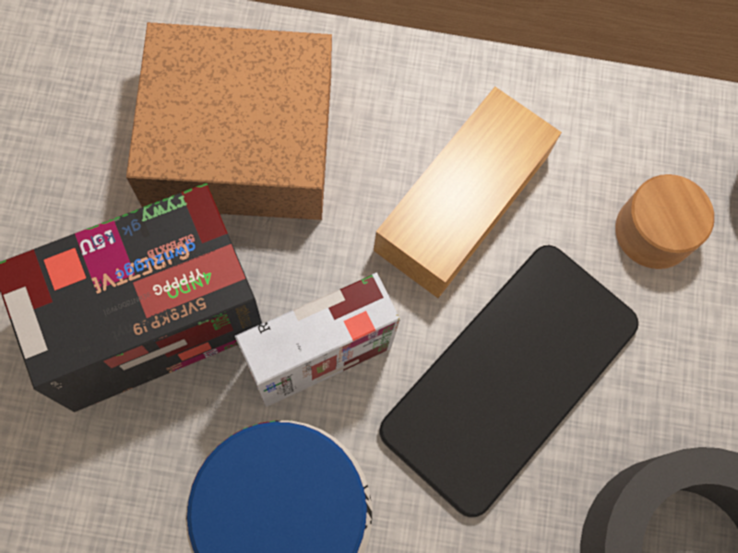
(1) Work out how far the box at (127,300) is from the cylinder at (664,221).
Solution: Best guess: 11.9 in.
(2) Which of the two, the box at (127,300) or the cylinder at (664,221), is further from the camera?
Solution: My answer is the cylinder.
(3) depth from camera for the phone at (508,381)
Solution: Roughly 20.5 in from the viewpoint.
